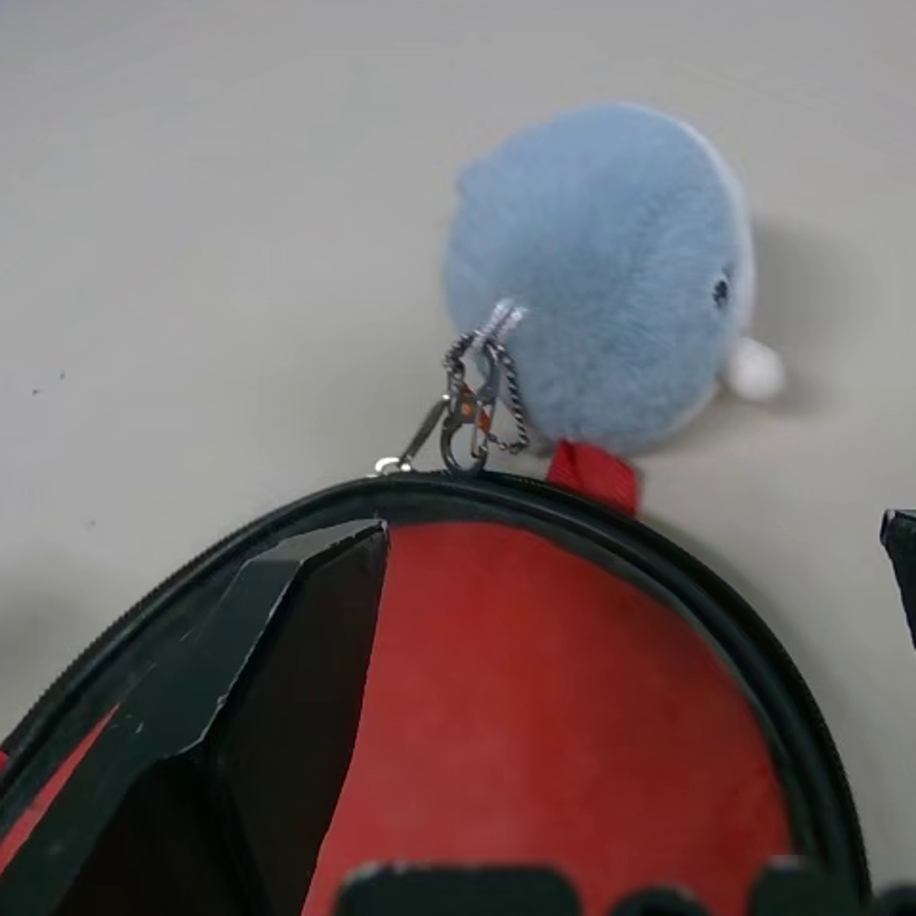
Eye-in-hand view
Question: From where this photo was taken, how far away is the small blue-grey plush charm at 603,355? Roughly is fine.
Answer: 17 cm.

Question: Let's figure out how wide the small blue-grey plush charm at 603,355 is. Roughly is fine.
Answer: Approximately 6 cm.

